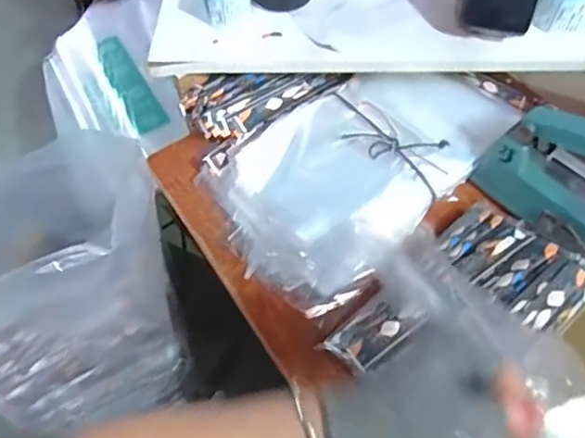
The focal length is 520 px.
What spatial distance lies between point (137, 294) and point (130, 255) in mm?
53

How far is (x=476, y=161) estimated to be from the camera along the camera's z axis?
2.052 feet

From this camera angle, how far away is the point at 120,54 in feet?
3.258

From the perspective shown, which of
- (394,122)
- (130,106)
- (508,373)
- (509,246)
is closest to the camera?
(508,373)

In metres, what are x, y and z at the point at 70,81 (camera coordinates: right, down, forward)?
(-0.438, -0.272, 1.004)

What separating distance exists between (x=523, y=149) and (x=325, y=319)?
288 millimetres

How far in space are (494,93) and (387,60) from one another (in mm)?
191

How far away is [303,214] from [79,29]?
2.432ft

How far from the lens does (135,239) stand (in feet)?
2.225

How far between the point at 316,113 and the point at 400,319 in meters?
0.270

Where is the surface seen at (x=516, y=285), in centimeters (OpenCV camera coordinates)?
(22.5, 6.5, 53.7)

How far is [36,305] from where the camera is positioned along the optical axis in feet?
2.195

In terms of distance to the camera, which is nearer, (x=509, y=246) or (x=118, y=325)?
(x=509, y=246)

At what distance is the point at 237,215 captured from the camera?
2.024 ft

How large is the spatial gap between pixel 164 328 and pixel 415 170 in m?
0.379

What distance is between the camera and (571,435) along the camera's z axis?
0.342 meters

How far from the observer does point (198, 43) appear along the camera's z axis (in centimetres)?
60.9

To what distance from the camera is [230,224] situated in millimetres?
617

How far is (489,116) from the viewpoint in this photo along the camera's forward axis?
645mm

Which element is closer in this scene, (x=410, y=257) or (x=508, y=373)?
(x=508, y=373)

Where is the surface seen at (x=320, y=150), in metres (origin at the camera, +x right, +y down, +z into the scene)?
(0.032, -0.082, 0.615)

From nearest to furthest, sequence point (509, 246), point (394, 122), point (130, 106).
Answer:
1. point (509, 246)
2. point (394, 122)
3. point (130, 106)
